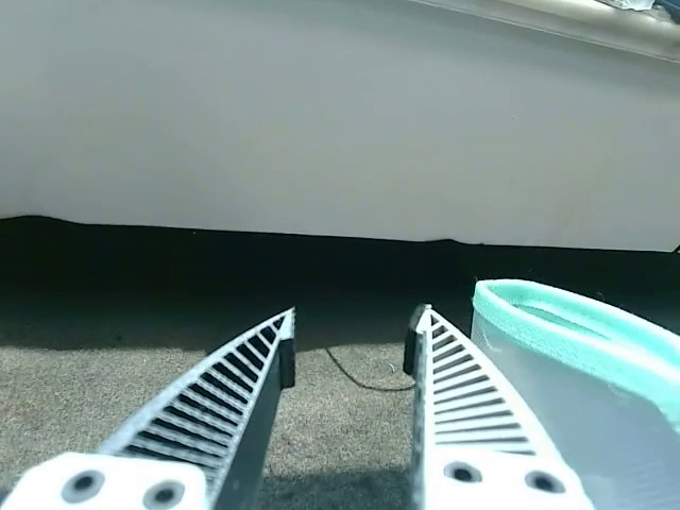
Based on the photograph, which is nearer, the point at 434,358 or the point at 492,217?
the point at 434,358

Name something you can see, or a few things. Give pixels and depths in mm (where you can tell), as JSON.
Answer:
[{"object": "white wall", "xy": [341, 117], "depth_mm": 411}, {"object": "thin dark cable", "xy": [359, 383]}]

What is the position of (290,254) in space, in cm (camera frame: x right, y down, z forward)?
(-3.4, 0.7, 42.6)

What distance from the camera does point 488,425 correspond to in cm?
8.5

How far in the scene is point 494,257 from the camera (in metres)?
0.508

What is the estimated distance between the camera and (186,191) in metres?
0.426

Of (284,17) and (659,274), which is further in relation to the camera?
(659,274)

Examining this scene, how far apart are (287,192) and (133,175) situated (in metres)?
0.132

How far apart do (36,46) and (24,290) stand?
0.166m

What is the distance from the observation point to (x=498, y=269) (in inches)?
19.45

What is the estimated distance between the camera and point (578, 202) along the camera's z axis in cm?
52.7

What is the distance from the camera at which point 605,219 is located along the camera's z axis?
1.802 feet

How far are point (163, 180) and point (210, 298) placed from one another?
0.381 feet

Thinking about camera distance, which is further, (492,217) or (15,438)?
(492,217)

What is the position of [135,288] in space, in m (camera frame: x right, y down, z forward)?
(-0.145, 0.031, 0.363)

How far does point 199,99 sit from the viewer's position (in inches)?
14.68

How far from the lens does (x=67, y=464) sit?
0.245 ft

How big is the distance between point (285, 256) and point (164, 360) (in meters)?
0.138
